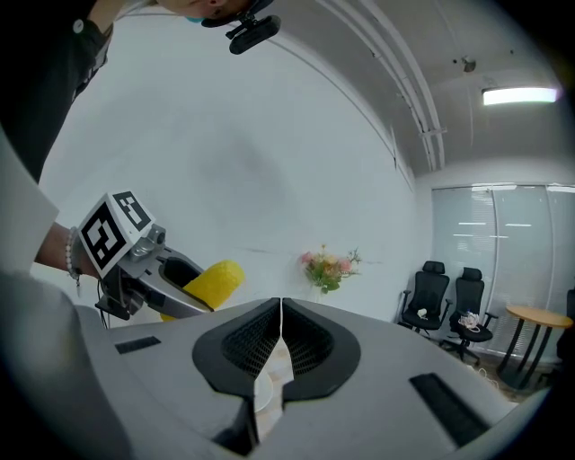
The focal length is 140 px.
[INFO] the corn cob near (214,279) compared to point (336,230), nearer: corn cob near (214,279)
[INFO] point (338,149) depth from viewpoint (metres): 0.594
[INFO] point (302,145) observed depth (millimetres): 476
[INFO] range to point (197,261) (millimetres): 309
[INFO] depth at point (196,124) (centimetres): 28.0
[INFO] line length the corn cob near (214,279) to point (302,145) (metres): 0.528
